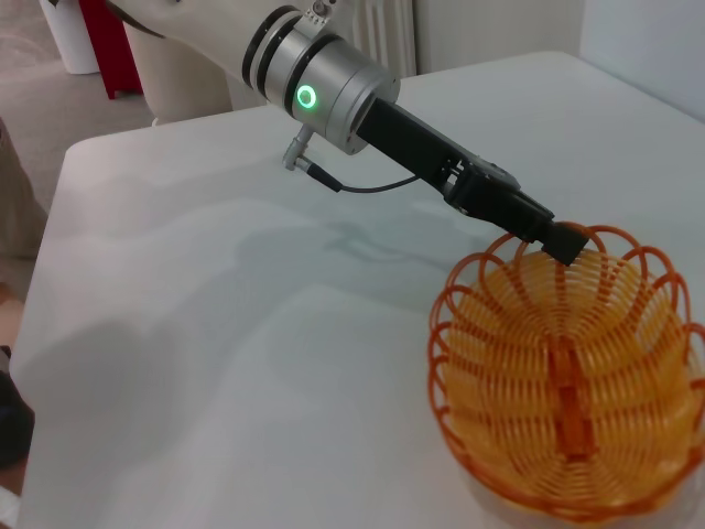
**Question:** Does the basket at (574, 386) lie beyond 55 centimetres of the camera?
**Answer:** nope

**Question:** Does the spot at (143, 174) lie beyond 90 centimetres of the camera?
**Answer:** nope

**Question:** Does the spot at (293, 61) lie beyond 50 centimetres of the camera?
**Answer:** nope

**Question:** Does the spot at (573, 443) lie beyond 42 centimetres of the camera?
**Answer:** nope

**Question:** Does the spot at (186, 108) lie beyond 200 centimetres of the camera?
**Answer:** nope

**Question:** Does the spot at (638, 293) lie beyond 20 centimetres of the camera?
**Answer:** yep

